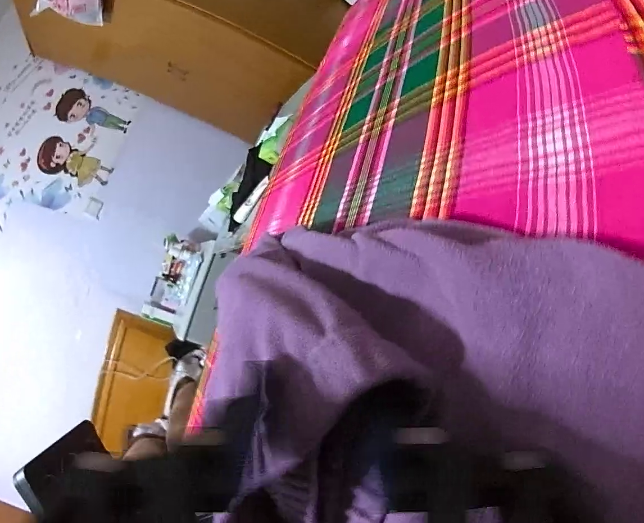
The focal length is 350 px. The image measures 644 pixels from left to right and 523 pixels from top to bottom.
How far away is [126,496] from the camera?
57mm

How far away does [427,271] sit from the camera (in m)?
0.116

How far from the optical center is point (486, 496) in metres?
0.058

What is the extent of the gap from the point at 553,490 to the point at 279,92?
4.819 feet

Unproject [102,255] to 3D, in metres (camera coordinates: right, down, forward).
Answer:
(-1.078, -0.041, 1.466)

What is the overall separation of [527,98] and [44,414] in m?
2.079

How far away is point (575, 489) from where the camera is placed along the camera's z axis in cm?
5.4

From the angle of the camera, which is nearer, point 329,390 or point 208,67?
point 329,390

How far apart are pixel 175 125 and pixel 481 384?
6.301 ft

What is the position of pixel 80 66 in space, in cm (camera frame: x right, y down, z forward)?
(-128.0, -107.2, 130.3)

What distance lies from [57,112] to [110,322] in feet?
3.842

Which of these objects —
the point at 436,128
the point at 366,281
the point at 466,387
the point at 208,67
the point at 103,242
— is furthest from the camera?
the point at 103,242

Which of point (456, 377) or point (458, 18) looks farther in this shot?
point (458, 18)

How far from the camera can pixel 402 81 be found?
0.236 meters

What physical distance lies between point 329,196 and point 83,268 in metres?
1.644

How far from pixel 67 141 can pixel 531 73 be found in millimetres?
1952

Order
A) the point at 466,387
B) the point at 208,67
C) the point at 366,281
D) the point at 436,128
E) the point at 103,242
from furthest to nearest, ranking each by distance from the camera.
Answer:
the point at 103,242 → the point at 208,67 → the point at 436,128 → the point at 366,281 → the point at 466,387

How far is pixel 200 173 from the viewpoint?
171.2cm

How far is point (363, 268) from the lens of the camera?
14.1 centimetres

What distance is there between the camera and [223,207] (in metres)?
1.187

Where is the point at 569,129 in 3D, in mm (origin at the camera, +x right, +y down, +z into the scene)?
(97, -53, 104)

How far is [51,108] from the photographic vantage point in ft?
4.250

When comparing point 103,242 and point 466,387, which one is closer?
point 466,387
